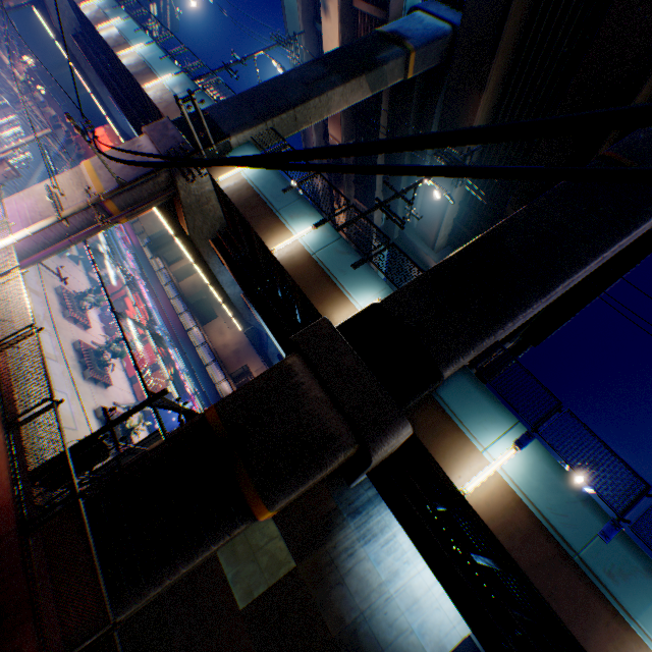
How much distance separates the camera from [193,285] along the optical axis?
64.1m

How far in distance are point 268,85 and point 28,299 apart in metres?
14.7

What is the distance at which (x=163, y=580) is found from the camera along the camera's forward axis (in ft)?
24.9

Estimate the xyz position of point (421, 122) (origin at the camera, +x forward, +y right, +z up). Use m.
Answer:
(21.83, 6.38, 13.61)

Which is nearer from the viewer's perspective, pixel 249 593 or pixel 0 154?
pixel 249 593

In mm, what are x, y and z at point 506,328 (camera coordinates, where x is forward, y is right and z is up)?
(9719, 5391, -76)

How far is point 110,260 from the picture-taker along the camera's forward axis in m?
25.9

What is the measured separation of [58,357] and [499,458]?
1160 inches

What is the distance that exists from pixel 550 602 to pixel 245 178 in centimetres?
1705

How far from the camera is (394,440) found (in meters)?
8.55

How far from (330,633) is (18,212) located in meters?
22.4

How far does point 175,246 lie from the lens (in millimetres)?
55094

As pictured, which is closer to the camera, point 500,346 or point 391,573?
point 500,346

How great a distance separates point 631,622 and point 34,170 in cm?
5389

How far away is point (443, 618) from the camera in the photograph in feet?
45.8

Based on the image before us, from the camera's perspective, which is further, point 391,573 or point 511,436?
point 391,573

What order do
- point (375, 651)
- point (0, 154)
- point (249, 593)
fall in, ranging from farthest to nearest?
point (0, 154)
point (249, 593)
point (375, 651)

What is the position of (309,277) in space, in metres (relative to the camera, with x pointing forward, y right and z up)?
(11.84, -0.61, 1.76)

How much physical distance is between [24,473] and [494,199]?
2701cm

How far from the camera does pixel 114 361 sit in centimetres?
3284

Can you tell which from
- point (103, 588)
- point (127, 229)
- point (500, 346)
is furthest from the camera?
point (127, 229)

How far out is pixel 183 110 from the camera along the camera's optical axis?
31.7ft

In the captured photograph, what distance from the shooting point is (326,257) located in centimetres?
1215
